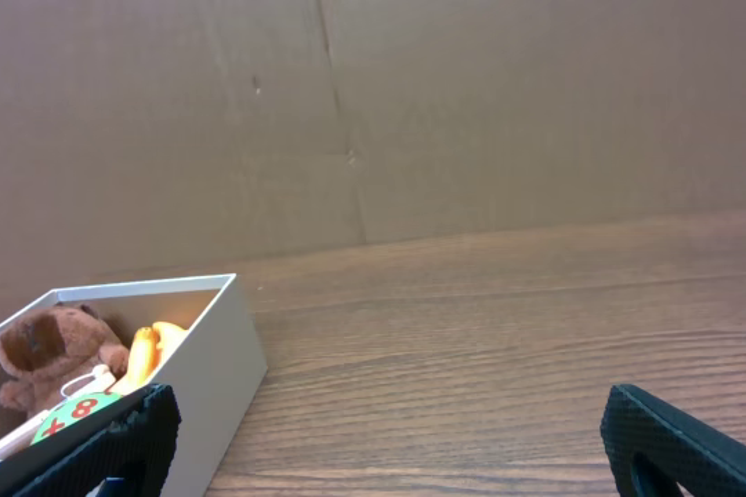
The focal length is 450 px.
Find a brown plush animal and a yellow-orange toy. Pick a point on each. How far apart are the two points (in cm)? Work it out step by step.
Brown plush animal: at (51, 345), depth ≈ 34.1 cm
Yellow-orange toy: at (156, 340), depth ≈ 37.4 cm
Gap in the image plane ≈ 6.5 cm
Depth gap = 37.4 - 34.1 = 3.3 cm
Total distance = √(gap in the image plane² + depth gap²) = √(6.5² + 3.3²) = 7.3 cm
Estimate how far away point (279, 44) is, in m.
0.543
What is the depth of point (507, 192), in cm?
59.8
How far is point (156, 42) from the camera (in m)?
0.553
